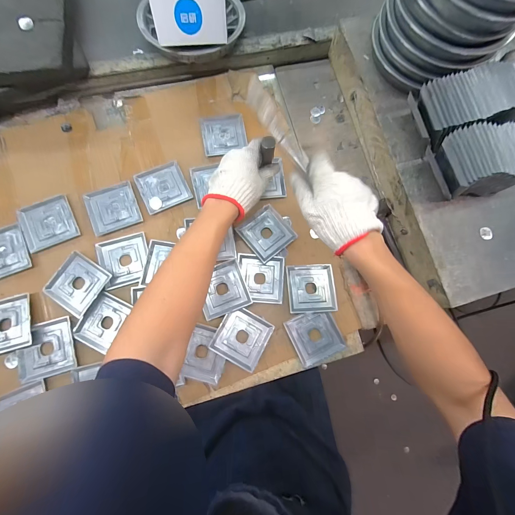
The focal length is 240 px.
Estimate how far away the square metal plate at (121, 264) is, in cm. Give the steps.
Edges: (97, 260), (147, 247)
True size ~ 9.8 cm
Apparent size = sqrt((147 - 97)**2 + (260 - 247)**2) = 52 px
Distance = focal length * true size / apparent size = 240 * 9.8 / 52 = 45.2 cm
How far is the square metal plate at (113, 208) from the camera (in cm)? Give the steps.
Edges: (88, 216), (137, 200)
True size ~ 9.9 cm
Apparent size = sqrt((137 - 88)**2 + (216 - 200)**2) = 52 px
Distance = focal length * true size / apparent size = 240 * 9.9 / 52 = 45.7 cm
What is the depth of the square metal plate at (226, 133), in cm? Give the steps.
Edges: (202, 139), (245, 132)
True size ~ 9.4 cm
Apparent size = sqrt((245 - 202)**2 + (139 - 132)**2) = 44 px
Distance = focal length * true size / apparent size = 240 * 9.4 / 44 = 51.3 cm
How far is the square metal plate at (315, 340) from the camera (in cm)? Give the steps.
Edges: (301, 314), (324, 362)
True size ~ 10.1 cm
Apparent size = sqrt((324 - 301)**2 + (362 - 314)**2) = 53 px
Distance = focal length * true size / apparent size = 240 * 10.1 / 53 = 45.7 cm
